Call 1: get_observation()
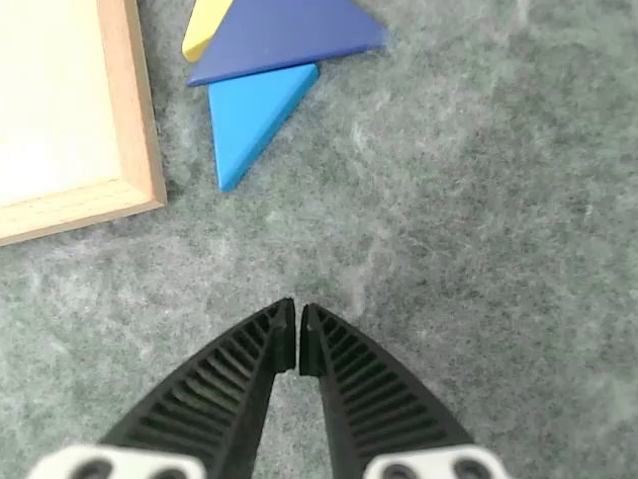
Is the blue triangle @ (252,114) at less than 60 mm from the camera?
No
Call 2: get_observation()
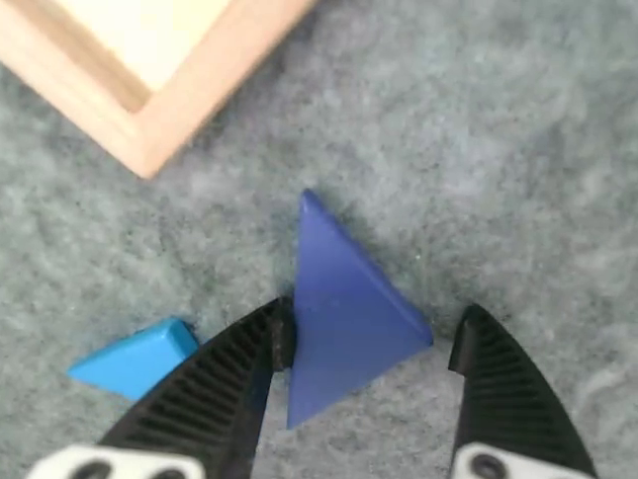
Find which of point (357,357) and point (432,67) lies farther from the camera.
Point (357,357)
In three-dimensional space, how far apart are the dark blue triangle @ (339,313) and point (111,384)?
69 mm
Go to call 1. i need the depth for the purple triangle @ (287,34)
143 mm
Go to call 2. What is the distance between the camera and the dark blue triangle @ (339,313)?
113 mm
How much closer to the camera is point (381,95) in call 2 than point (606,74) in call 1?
34 mm
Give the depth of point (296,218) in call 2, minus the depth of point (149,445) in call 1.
32 mm
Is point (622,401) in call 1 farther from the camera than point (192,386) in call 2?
Yes
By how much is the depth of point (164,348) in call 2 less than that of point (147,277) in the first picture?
26 mm
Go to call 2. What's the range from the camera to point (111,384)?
129 mm
